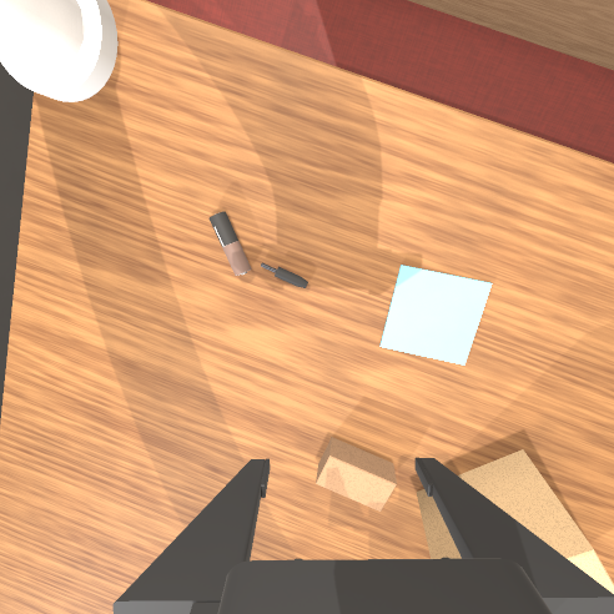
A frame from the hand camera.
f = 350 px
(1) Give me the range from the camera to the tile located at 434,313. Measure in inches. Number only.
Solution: 10.9
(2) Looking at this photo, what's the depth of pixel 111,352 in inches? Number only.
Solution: 13.0
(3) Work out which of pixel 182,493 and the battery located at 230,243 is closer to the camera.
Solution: battery located at 230,243
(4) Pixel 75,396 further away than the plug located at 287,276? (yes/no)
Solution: yes
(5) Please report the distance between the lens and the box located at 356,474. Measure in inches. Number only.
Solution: 11.7
